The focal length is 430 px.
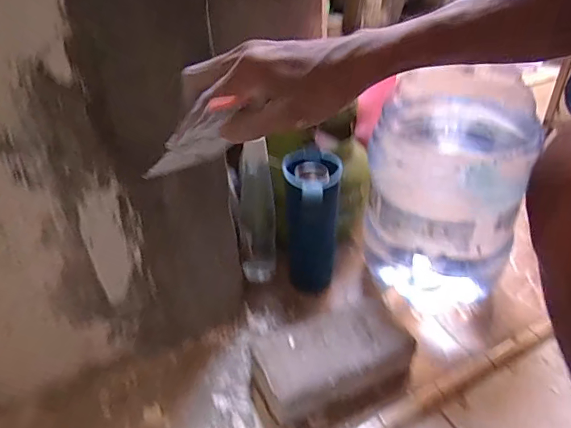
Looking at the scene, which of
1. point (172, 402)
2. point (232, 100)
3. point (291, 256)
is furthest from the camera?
point (291, 256)

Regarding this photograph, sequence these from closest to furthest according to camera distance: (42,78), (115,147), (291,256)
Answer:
(42,78), (115,147), (291,256)

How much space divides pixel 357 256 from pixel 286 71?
601 millimetres

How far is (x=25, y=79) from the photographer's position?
0.411 meters

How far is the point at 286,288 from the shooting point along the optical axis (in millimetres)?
777

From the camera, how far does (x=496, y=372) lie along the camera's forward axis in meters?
0.613

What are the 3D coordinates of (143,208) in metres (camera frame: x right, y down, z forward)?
(-0.169, -0.007, 0.532)

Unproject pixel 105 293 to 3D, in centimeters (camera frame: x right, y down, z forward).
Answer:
(-22.9, 10.1, 56.9)

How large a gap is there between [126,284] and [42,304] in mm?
94

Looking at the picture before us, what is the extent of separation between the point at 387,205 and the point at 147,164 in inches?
13.43

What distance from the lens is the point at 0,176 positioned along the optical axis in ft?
1.448

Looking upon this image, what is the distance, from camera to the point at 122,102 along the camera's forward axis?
0.453 meters

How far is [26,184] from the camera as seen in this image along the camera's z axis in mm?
457

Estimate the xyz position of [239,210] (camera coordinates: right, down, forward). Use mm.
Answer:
(-75, -5, 723)

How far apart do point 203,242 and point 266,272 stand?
0.634 feet

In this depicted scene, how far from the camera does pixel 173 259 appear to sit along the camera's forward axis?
59.5 centimetres

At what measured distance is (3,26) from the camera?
0.391 metres

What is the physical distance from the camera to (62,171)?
466 mm

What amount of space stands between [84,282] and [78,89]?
240 millimetres

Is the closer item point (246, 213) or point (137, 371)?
point (137, 371)

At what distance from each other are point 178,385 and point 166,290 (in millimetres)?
132

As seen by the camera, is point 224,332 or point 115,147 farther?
point 224,332

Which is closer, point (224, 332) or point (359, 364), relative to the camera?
point (359, 364)
